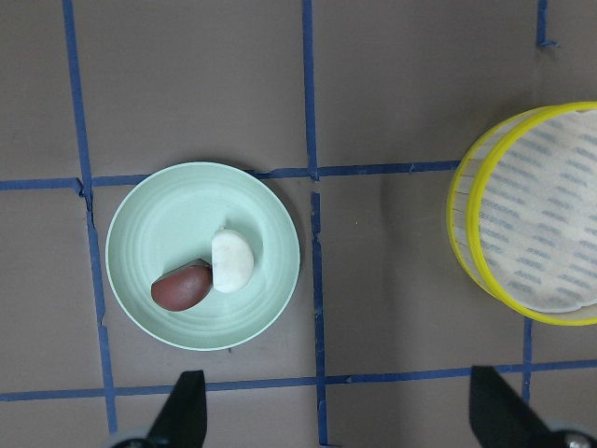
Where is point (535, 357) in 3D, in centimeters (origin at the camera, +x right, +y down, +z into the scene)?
(27.3, 15.3, 50.2)

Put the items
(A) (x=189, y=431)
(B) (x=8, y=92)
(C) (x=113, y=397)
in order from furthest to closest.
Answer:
(C) (x=113, y=397) > (B) (x=8, y=92) > (A) (x=189, y=431)

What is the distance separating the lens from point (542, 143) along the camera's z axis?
436 mm

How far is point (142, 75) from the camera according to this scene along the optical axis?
17.67 inches

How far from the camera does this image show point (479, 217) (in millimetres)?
441

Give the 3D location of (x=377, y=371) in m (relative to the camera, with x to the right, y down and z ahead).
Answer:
(0.088, 0.168, 0.500)

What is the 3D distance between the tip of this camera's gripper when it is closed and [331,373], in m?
0.359

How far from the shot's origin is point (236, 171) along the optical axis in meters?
0.438

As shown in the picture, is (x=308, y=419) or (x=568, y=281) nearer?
(x=568, y=281)

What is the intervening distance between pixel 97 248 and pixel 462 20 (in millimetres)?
458

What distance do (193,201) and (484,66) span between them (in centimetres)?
33.9

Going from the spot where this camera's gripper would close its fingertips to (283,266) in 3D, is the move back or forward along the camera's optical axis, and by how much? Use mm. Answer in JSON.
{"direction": "forward", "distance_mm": 305}

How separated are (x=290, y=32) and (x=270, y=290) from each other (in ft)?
0.895

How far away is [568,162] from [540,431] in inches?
16.11

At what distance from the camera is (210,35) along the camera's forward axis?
445 mm

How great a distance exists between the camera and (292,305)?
0.488 meters

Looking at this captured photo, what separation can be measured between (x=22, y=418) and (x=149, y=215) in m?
0.288

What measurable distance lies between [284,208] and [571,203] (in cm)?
29.8

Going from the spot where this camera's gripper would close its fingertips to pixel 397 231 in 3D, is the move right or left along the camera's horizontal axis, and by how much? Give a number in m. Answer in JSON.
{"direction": "right", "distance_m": 0.095}

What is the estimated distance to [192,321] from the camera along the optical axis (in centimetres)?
48.1

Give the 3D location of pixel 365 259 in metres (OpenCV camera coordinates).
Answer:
(0.072, 0.038, 0.482)

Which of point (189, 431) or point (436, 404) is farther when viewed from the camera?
point (436, 404)

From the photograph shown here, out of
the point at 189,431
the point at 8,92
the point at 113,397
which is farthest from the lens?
the point at 113,397

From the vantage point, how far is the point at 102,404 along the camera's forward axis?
500 millimetres

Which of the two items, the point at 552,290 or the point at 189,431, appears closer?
the point at 189,431

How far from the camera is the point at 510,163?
0.436 m

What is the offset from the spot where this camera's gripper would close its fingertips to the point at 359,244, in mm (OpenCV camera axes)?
(53, -37, 319)
